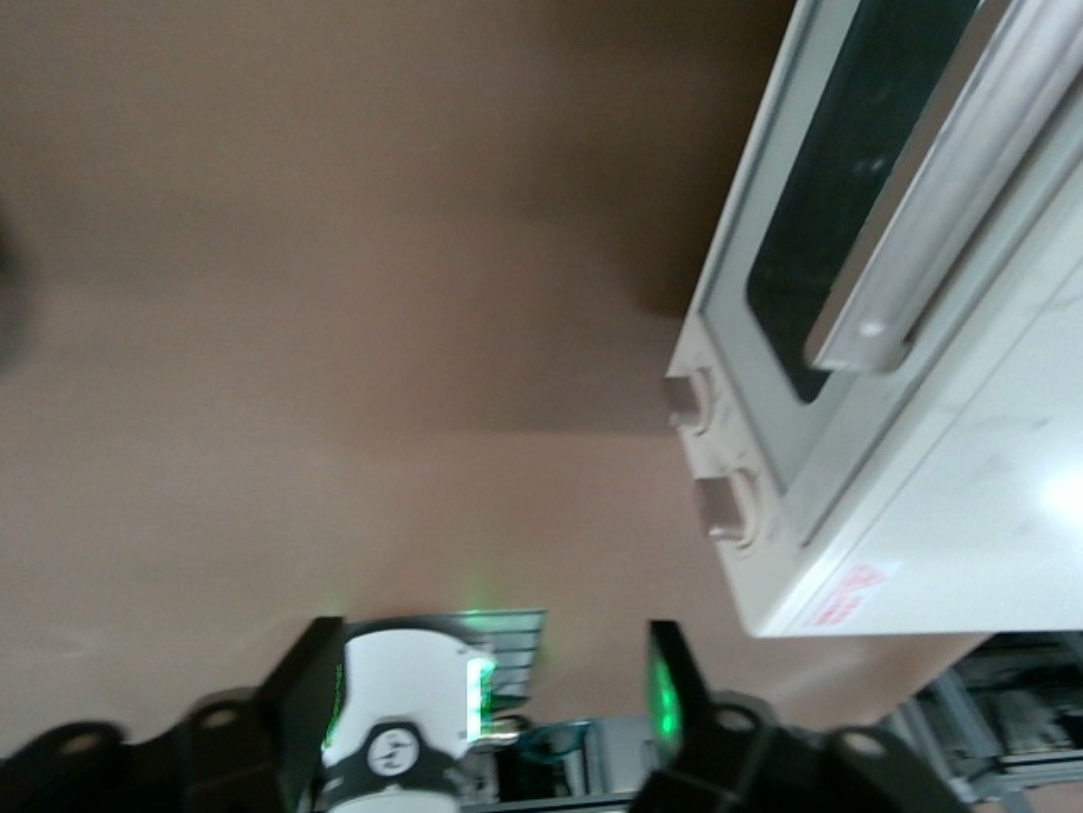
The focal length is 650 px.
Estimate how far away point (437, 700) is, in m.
0.612
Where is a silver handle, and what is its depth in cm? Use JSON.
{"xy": [1017, 60], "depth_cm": 14.1}
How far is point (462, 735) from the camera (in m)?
0.615
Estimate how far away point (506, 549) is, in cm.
57.7
